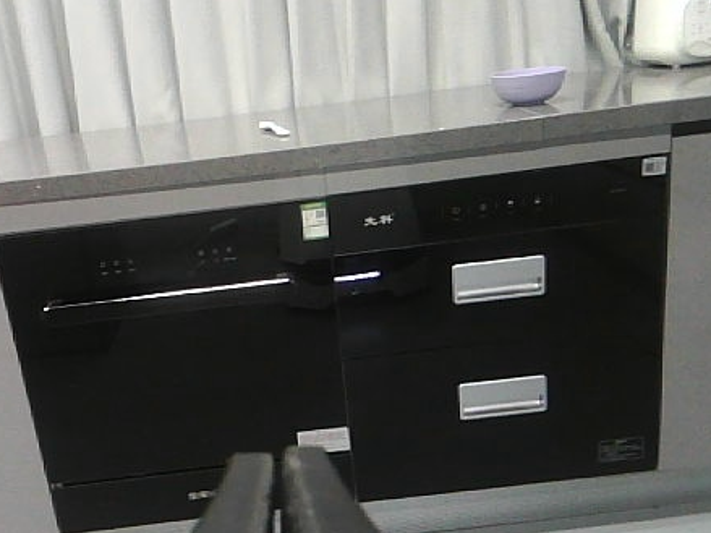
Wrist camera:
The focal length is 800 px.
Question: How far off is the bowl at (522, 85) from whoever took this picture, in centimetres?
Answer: 143.1 centimetres

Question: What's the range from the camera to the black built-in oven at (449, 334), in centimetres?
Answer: 147.6 centimetres

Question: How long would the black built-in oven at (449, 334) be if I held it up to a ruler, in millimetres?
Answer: 1160 millimetres

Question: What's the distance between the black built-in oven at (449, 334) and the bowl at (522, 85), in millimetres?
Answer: 461 millimetres

